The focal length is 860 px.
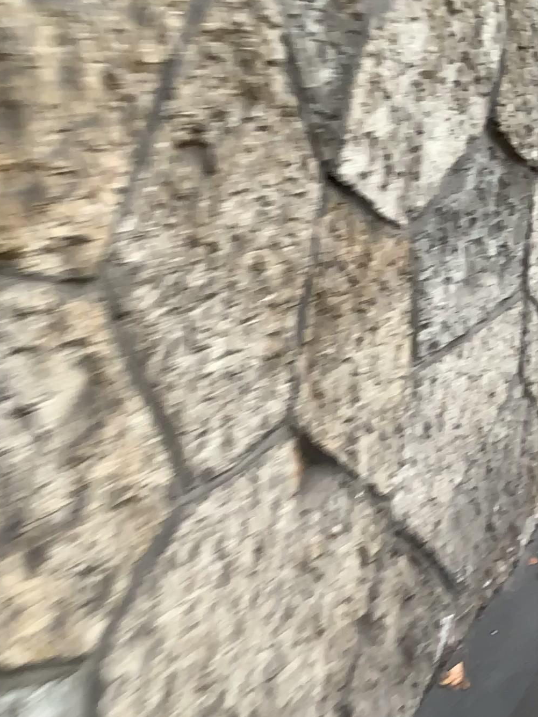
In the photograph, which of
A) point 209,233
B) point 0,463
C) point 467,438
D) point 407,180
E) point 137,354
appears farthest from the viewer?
point 467,438

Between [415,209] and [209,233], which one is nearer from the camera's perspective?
[209,233]

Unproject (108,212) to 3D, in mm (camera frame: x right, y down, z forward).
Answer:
(-139, -127, 737)

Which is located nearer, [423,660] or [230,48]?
[230,48]

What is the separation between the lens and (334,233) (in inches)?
42.2

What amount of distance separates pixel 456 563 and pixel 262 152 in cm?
105

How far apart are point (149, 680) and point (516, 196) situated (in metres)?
1.11

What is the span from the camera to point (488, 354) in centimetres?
160

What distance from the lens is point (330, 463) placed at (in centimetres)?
118

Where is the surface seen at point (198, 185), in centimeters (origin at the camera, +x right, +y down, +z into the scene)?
(-7, -17, 84)

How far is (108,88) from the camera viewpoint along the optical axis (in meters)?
0.71

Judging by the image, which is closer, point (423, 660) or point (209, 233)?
point (209, 233)

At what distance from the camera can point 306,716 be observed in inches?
48.5

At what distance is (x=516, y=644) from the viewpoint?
173 cm

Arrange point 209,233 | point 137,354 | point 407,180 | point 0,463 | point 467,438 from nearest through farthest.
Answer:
point 0,463 → point 137,354 → point 209,233 → point 407,180 → point 467,438

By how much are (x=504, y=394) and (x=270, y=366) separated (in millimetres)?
855

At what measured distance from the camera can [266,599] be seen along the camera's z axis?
43.0 inches

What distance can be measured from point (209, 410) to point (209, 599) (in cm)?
23

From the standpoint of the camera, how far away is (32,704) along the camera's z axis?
2.55 feet

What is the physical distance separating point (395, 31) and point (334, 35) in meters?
0.15

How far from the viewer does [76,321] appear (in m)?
0.74

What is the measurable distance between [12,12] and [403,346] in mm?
823

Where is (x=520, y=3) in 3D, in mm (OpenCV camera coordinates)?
(422, -596, 1434)
